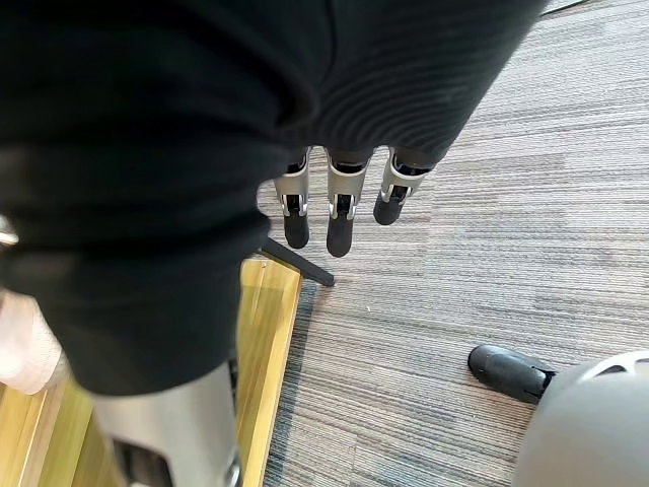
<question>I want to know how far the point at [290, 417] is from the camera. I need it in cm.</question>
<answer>It's 62.8 cm away.</answer>
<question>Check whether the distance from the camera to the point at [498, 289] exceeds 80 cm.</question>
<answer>No.</answer>
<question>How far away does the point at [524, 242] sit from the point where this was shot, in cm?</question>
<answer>Approximately 51.8 cm.</answer>
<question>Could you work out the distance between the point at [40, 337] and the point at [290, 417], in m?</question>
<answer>0.505 m or so.</answer>
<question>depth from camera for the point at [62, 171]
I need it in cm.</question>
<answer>Its depth is about 3.8 cm.</answer>
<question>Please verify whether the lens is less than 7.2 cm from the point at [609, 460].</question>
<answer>No.</answer>
